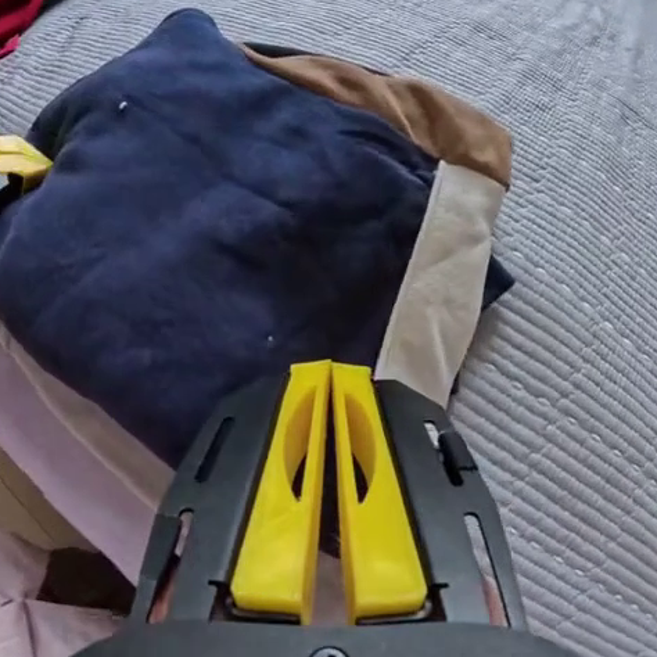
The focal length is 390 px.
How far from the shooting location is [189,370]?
0.497 ft

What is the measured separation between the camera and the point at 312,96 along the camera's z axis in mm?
194

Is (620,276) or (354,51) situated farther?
(354,51)

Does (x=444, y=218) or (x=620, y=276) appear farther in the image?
(x=620, y=276)

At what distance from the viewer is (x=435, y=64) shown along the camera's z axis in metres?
0.285

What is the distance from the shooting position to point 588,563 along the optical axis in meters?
0.152

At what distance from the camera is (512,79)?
28.7 cm

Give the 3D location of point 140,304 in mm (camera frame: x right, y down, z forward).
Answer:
(-80, -11, 156)

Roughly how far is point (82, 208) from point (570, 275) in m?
0.270

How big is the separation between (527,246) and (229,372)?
0.181 m

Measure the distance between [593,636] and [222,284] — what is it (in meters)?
0.265

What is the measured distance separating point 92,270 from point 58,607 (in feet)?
0.952

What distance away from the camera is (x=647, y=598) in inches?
5.57

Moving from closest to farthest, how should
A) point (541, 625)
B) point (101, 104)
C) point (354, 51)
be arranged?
point (541, 625) < point (101, 104) < point (354, 51)

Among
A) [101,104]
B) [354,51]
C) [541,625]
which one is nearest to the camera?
[541,625]

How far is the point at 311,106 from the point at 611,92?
353 mm

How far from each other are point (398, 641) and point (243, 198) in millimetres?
174

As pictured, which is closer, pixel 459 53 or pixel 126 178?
pixel 126 178

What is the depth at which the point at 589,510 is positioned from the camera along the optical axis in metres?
0.161

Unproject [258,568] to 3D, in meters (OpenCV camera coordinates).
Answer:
(-0.012, 0.042, 0.059)

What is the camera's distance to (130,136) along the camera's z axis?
0.183 meters

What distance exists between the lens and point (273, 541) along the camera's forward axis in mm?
64

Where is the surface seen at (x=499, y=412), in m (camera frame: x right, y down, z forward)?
(0.086, 0.041, 0.181)
